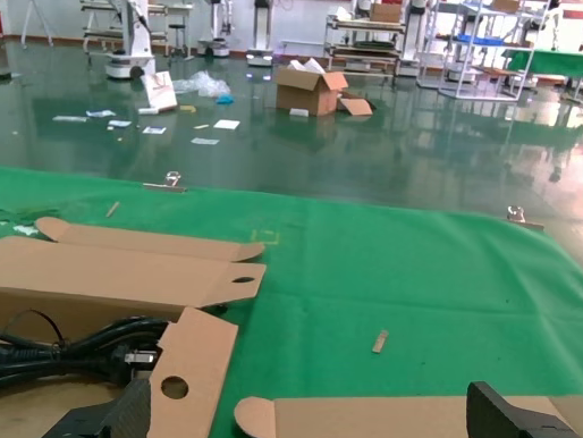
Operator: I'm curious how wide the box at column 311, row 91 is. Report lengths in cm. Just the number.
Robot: 37
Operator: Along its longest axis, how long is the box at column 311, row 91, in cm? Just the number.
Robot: 57
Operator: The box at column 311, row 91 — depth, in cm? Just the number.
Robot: 406
